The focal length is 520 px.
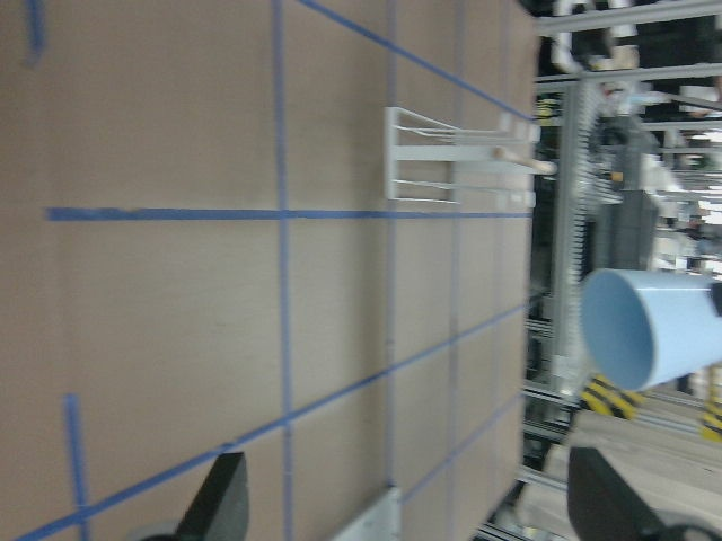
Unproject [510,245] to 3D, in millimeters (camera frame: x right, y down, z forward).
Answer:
(353, -67, 1264)

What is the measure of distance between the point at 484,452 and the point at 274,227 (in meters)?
0.90

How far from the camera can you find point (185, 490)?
1.689ft

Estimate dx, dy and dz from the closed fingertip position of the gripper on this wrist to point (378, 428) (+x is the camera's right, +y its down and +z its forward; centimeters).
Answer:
(1.0, 18.6, 65.4)

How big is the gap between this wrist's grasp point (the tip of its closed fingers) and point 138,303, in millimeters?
357

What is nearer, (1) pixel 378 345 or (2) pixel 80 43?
(2) pixel 80 43

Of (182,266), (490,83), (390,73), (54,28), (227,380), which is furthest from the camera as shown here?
(490,83)

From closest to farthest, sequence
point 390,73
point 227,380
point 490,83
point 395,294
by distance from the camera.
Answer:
point 227,380 < point 390,73 < point 395,294 < point 490,83

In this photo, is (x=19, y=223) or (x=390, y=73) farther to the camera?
(x=390, y=73)

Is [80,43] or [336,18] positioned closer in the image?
[80,43]

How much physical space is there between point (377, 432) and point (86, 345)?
1.654ft

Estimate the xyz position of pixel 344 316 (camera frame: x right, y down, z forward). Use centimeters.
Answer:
(-2.7, 5.9, 71.0)

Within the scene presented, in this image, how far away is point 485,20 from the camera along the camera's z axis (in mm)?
1013

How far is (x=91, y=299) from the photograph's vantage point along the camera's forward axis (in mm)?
415

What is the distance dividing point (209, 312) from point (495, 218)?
0.80 m

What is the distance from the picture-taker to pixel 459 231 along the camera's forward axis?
1.00m

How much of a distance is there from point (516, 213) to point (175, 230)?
0.97m

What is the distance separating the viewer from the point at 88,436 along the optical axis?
0.42 metres

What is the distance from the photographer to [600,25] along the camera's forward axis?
1.24 m

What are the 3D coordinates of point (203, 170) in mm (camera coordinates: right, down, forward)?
(-151, -96, 492)

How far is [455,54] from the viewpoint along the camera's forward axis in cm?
90.9

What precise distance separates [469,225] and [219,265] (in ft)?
2.09

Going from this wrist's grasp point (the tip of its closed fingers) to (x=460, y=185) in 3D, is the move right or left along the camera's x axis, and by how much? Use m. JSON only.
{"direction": "right", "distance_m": 0.169}

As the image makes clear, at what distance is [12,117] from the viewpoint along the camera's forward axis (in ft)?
1.16

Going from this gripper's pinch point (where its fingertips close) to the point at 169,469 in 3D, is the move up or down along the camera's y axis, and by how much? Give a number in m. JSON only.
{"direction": "down", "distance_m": 0.129}

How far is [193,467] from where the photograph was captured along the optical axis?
20.41 inches

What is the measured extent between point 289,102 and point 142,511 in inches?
17.16
